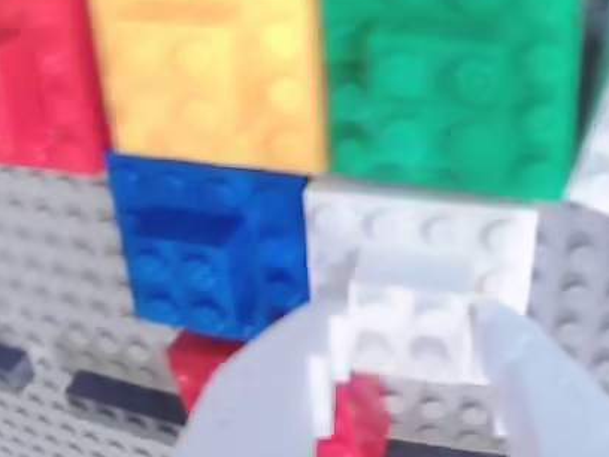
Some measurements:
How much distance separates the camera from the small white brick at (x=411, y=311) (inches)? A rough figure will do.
4 in

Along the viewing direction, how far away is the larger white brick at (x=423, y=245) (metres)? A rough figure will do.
0.11 m

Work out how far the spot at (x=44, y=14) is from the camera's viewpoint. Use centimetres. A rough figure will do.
11 cm

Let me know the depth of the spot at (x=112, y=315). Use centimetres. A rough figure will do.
17 cm

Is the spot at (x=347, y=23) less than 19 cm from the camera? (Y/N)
Y

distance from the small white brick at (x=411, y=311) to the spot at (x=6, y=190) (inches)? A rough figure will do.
4 in

